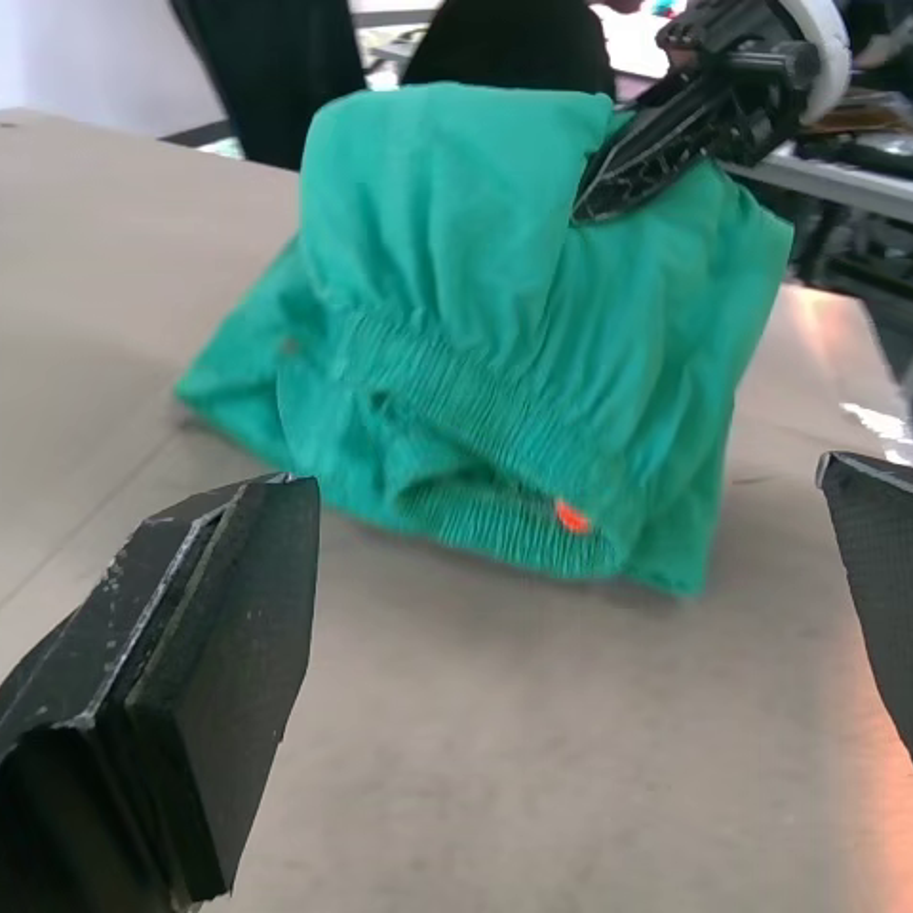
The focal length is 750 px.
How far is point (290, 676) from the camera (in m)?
0.087
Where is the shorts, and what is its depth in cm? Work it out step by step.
Position in the image: (508, 362)
Endpoints: (424, 538), (551, 91)
Size in pixels = sqrt((551 - 424)^2 + (538 - 91)^2) = 465 px
Real size: about 17.5 cm
Distance = focal length * real size / size in pixels = 750 * 17.5 / 465 = 28.2 cm
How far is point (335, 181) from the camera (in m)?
0.282
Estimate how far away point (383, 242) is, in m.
0.276
